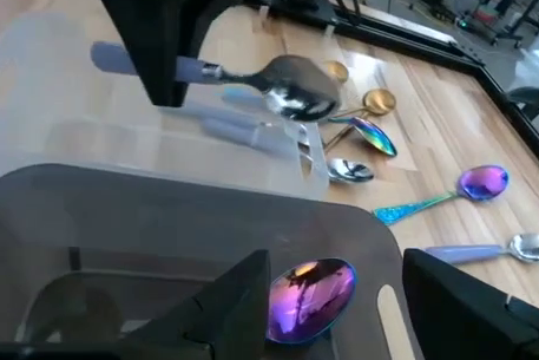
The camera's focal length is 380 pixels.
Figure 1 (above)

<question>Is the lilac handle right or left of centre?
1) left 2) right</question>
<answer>2</answer>
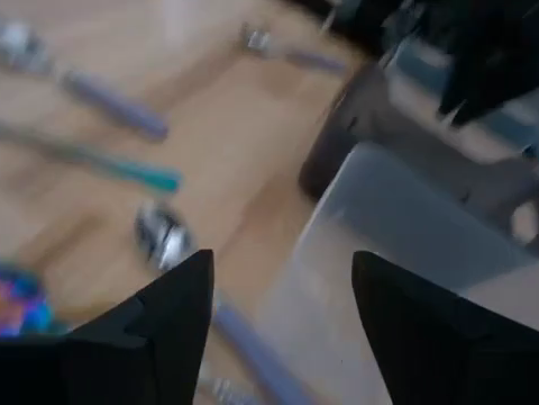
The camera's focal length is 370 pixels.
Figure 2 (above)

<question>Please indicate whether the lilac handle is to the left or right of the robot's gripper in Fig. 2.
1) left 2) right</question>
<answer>1</answer>
